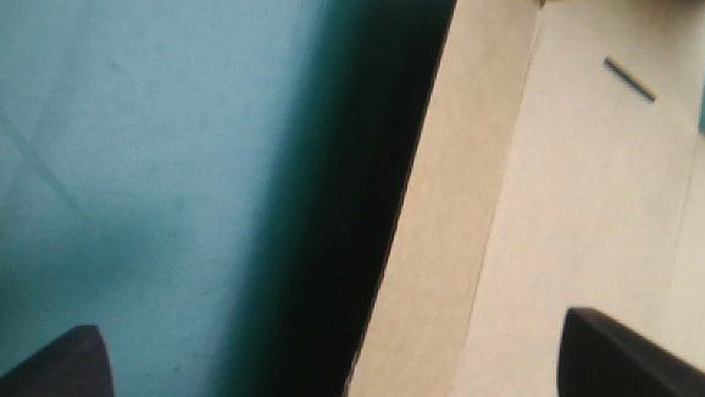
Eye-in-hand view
What forward advance puts the fingertips level with the box at pixel (564, 188), in mm? About 191 mm
For alignment with the box at pixel (564, 188), is a left correction of the hand required? No
